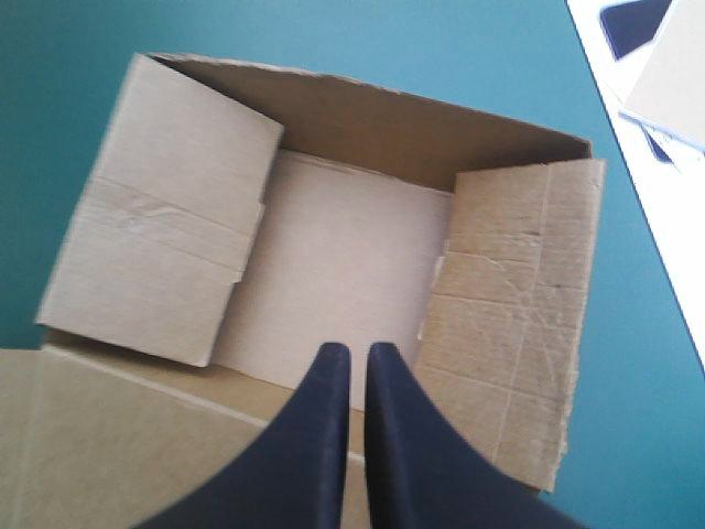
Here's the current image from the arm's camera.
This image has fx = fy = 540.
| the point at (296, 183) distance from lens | 17 in |
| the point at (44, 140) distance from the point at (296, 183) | 9 in |
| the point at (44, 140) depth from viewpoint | 18 in |
